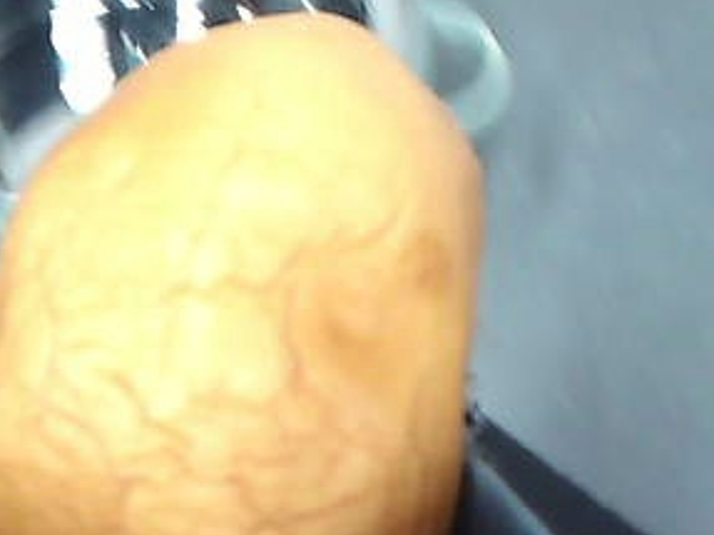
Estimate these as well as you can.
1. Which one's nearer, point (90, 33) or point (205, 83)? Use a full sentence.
Out of point (90, 33) and point (205, 83), closest to the camera is point (205, 83).
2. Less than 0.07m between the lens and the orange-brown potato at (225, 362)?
no
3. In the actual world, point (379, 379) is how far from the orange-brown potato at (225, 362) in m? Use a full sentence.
Point (379, 379) and the orange-brown potato at (225, 362) are 0.014m apart.
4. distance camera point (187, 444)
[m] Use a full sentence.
The distance between the lens and point (187, 444) is 0.088m.
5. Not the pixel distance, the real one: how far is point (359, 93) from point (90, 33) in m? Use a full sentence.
The distance of point (359, 93) from point (90, 33) is about 0.452m.
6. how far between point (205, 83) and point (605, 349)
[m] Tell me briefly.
Straight-line distance, point (205, 83) to point (605, 349): 0.445m.
